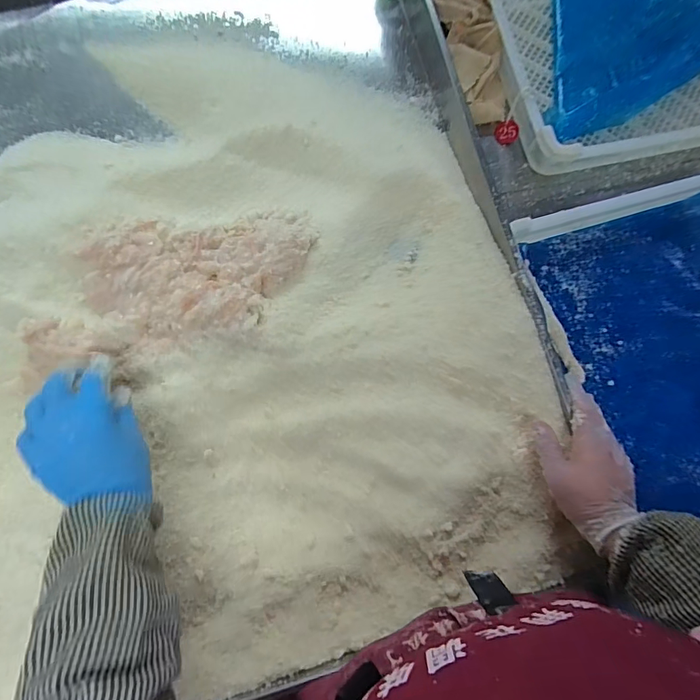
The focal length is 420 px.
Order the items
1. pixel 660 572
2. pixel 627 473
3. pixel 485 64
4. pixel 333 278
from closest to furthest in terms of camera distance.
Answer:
pixel 660 572 < pixel 627 473 < pixel 333 278 < pixel 485 64

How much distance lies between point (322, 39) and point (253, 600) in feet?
2.60

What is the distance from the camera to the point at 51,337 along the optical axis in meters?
0.51

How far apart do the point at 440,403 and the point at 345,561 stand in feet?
0.72

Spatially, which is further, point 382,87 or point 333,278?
point 382,87

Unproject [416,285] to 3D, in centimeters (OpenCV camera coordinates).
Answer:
(9.2, -9.0, 58.9)

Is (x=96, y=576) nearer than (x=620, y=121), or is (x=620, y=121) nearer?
(x=96, y=576)

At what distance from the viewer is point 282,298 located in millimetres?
554

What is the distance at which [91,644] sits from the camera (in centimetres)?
31.5

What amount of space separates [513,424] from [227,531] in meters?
0.37

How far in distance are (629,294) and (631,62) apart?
0.37m

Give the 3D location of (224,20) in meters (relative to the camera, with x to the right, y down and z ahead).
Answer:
(-0.195, -0.510, 0.652)

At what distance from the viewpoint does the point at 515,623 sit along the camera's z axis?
276 millimetres

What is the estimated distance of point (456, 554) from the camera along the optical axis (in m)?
0.49

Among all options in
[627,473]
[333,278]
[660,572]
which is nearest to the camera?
[660,572]

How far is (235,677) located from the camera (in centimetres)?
45.3

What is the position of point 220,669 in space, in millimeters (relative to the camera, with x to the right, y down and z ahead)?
(-139, 345, 455)

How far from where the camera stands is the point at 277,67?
0.62m

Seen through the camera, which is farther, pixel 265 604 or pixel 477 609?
pixel 265 604

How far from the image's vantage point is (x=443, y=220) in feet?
1.96

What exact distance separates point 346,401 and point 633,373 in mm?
404

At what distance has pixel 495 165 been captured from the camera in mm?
652

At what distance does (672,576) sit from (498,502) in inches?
6.77
